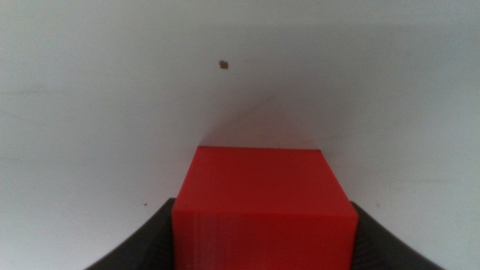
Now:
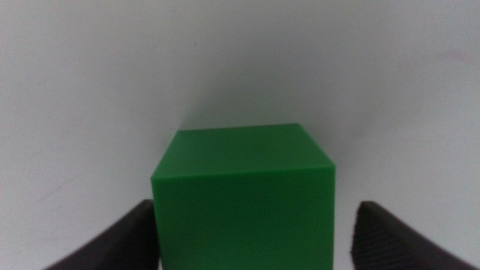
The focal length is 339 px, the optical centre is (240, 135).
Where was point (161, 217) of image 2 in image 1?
moved
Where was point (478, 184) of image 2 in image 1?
out of view
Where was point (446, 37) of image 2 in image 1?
out of view
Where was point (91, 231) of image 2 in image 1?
out of view
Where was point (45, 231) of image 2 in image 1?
out of view
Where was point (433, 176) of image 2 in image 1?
out of view
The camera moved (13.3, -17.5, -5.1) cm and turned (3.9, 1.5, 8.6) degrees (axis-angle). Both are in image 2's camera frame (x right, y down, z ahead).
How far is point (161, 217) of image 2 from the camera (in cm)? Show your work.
Same point in image 1: it moved, so can't triangulate
Depth by eye ≈ 9.6 cm
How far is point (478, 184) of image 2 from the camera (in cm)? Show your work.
Same point in image 1: out of view, so can't triangulate
Depth by eye ≈ 14.9 cm
